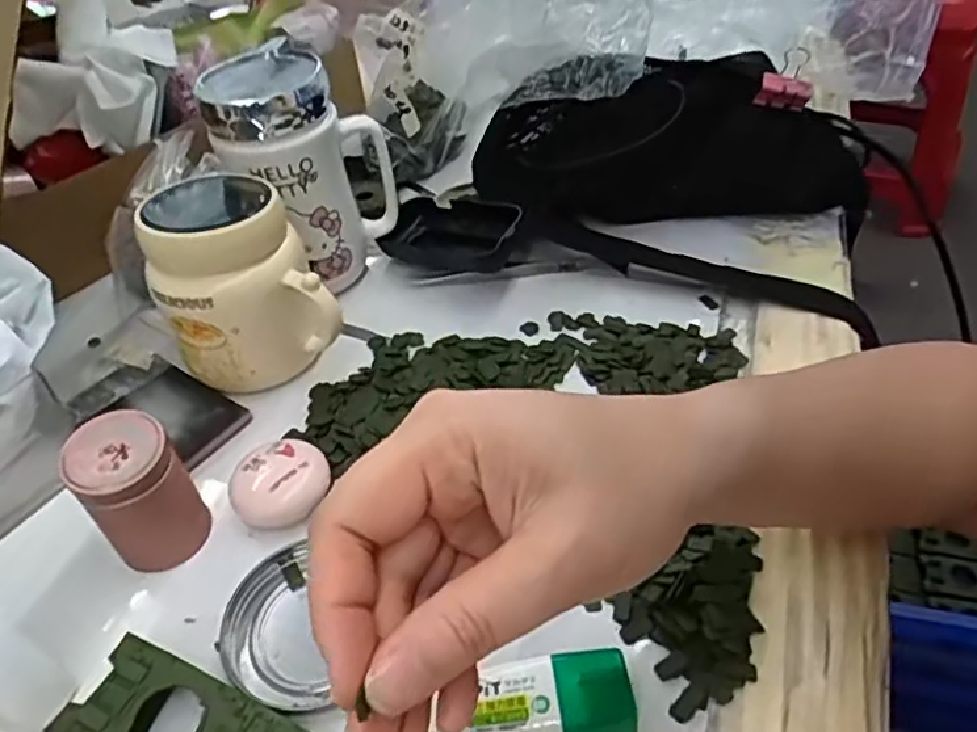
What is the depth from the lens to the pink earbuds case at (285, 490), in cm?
36.8
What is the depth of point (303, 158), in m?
0.430
